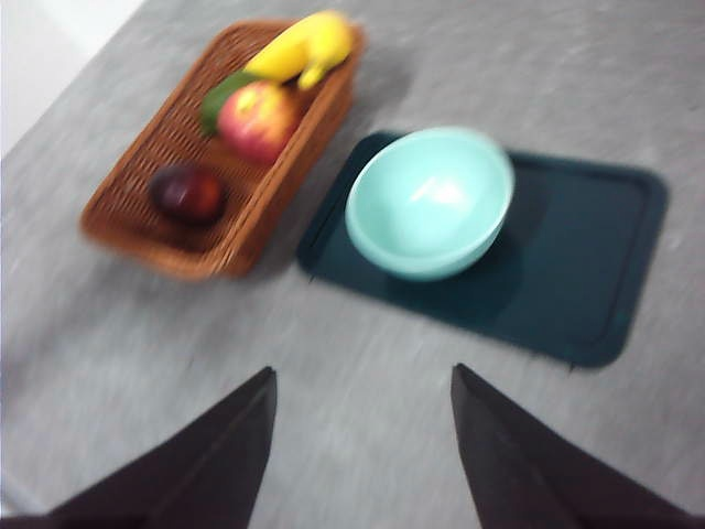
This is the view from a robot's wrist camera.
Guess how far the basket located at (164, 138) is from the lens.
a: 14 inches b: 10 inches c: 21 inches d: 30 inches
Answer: c
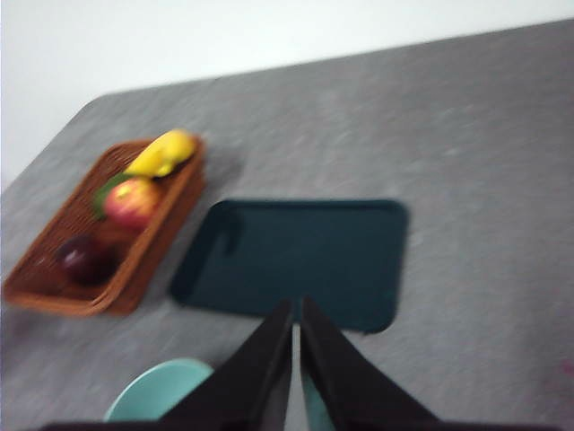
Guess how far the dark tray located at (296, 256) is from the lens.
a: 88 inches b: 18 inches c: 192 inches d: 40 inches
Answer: b
